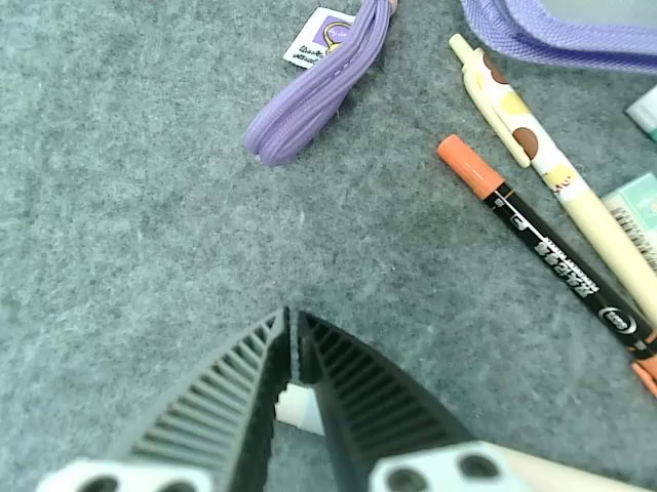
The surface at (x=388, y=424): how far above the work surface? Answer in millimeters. Its height is 67 millimetres.
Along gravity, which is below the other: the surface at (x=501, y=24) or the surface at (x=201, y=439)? It's the surface at (x=501, y=24).
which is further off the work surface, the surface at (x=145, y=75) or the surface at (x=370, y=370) The surface at (x=370, y=370) is higher.
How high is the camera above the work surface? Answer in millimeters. It's 156 millimetres up.
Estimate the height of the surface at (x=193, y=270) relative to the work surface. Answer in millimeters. It's 0 millimetres up.
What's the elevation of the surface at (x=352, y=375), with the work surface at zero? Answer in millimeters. Its height is 52 millimetres.
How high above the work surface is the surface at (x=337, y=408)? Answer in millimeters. Its height is 61 millimetres.
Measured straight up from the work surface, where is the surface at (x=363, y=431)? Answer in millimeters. It's 68 millimetres up.
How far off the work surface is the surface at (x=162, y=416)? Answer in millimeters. Its height is 61 millimetres.
